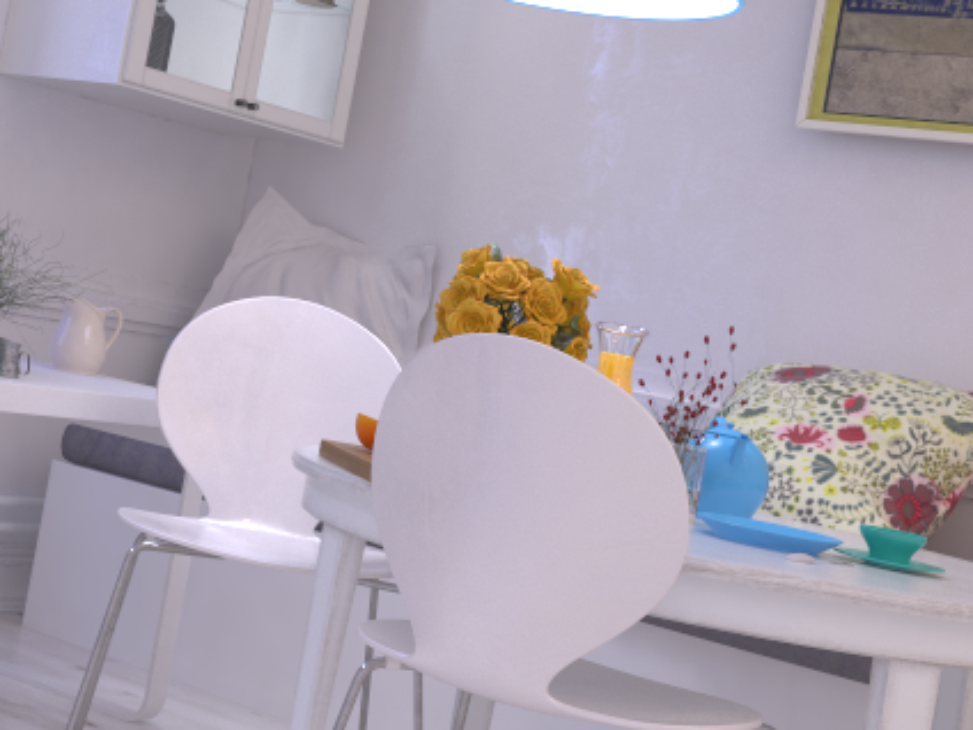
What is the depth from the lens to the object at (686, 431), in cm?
292.8
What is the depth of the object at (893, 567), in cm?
274.9
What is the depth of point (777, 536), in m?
2.740
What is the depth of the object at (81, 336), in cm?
414.1
